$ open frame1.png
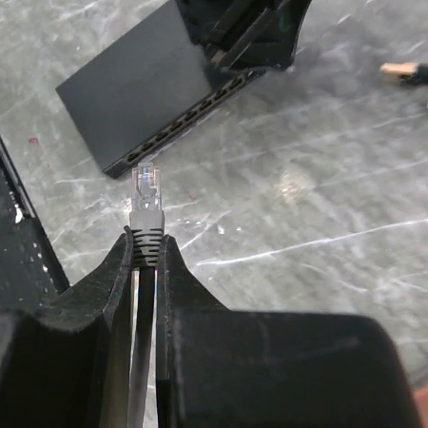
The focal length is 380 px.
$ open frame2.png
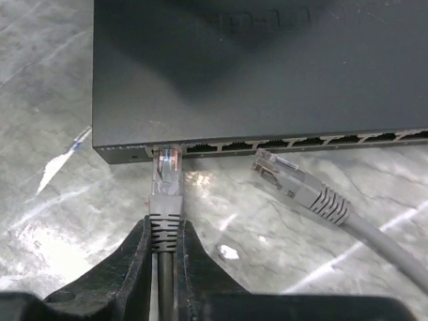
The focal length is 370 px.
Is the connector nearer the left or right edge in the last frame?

Right

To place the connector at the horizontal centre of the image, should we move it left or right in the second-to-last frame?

Right

